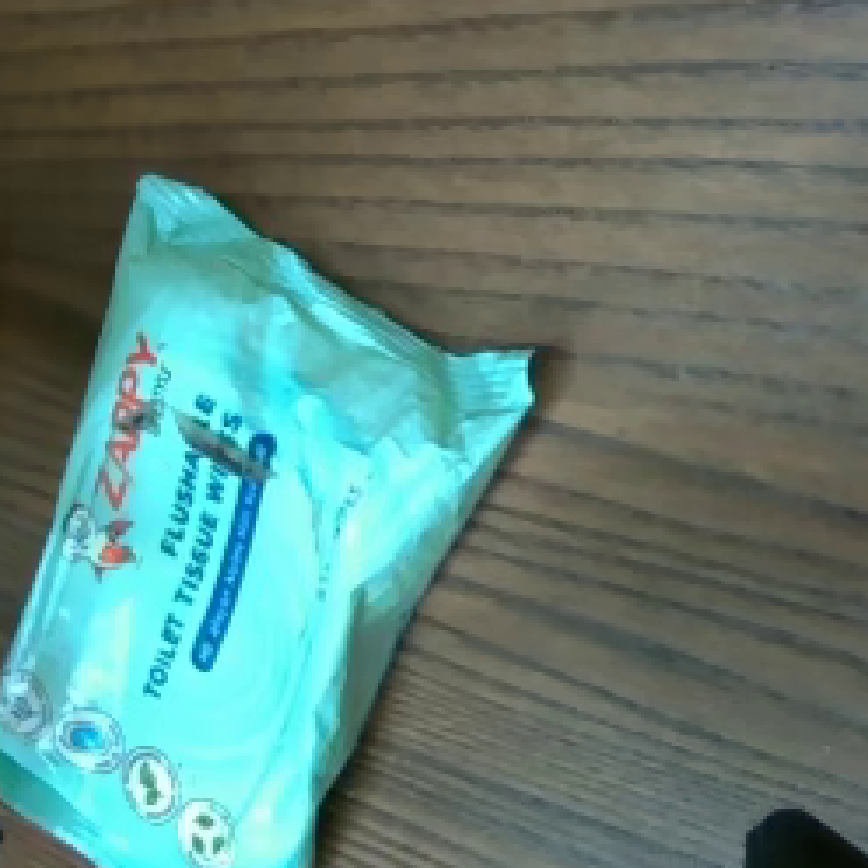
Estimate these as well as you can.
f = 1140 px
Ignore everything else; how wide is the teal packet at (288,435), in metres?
Approximately 0.066 m

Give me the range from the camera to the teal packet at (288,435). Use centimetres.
Approximately 18.0 cm

